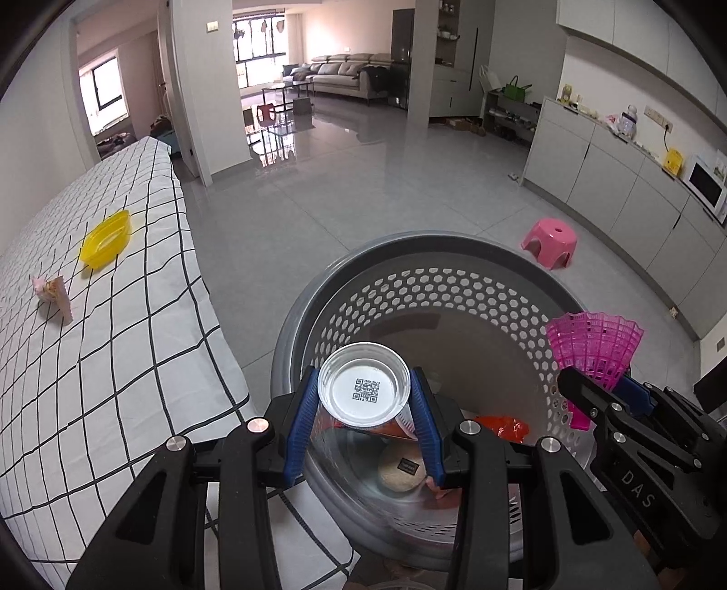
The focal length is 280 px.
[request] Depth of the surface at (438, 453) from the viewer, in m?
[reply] 0.070 m
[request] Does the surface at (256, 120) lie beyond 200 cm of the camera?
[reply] Yes
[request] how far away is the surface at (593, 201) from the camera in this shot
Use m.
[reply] 1.417 m
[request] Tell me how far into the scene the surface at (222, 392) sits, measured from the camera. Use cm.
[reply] 12.2 cm
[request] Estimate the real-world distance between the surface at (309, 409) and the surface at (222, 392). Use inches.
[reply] 2.2 in
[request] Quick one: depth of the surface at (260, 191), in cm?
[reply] 170.3 cm
